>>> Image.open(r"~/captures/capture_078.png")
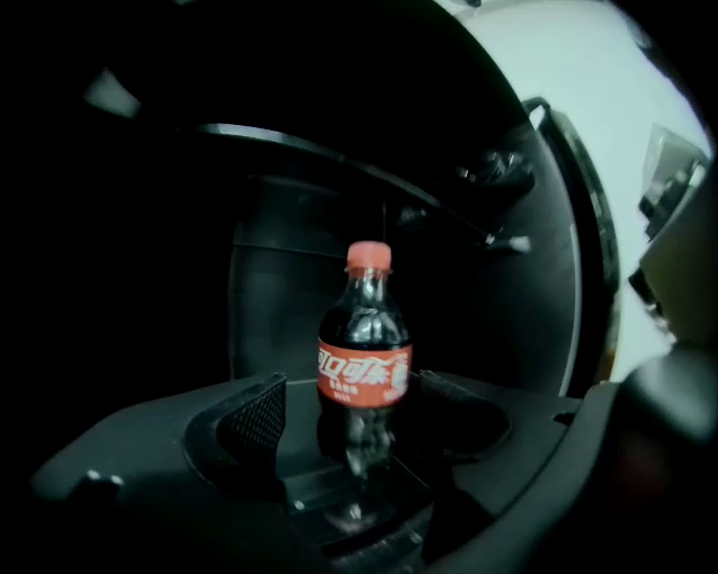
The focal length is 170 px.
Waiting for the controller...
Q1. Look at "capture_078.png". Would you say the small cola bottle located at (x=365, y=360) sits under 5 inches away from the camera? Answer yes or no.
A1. yes

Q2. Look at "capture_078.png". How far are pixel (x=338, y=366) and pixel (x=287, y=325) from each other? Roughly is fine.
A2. 7 inches

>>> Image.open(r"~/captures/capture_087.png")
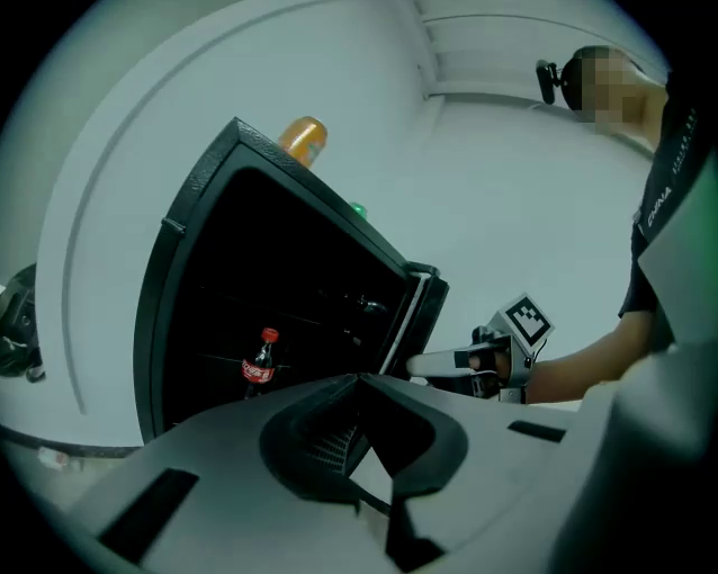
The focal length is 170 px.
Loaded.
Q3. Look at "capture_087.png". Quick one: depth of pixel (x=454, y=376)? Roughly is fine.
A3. 7 inches

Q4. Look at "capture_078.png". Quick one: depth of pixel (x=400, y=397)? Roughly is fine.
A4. 3 inches

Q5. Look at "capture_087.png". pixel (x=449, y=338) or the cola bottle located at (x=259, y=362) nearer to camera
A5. the cola bottle located at (x=259, y=362)

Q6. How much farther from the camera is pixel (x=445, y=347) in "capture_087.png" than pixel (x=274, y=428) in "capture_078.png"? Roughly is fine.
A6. 20 inches

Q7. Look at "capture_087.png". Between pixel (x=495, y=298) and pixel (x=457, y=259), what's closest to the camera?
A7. pixel (x=495, y=298)

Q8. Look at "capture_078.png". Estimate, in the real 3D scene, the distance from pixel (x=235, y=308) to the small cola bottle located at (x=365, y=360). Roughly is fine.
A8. 8 inches

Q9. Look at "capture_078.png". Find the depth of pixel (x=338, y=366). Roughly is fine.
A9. 3 inches

